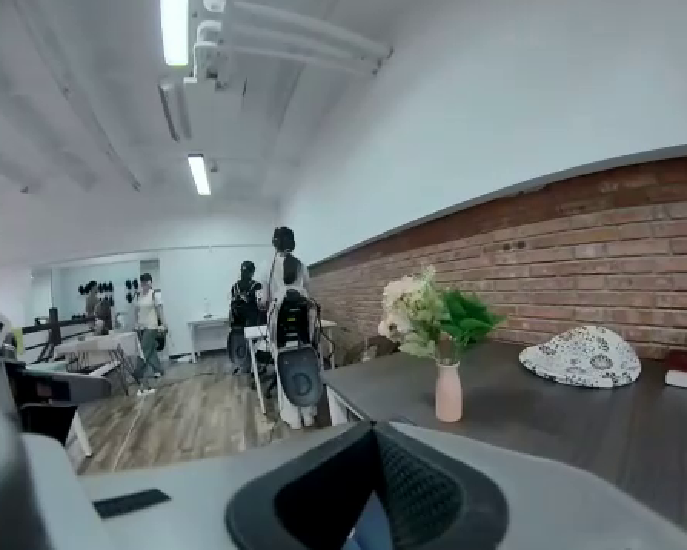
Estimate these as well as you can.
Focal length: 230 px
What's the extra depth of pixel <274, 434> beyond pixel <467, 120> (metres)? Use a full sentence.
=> With pixel <467, 120> set to zero depth, pixel <274, 434> sits at 0.59 metres.
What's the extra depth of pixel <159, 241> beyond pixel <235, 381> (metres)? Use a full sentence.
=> With pixel <235, 381> set to zero depth, pixel <159, 241> sits at 1.25 metres.
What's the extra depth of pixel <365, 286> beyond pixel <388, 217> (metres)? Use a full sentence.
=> With pixel <388, 217> set to zero depth, pixel <365, 286> sits at 0.55 metres.
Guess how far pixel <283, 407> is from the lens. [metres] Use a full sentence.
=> Measured from the camera, pixel <283, 407> is 1.65 metres away.
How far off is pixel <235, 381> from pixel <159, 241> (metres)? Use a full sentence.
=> The 3D distance between pixel <159, 241> and pixel <235, 381> comes to 3.19 metres.
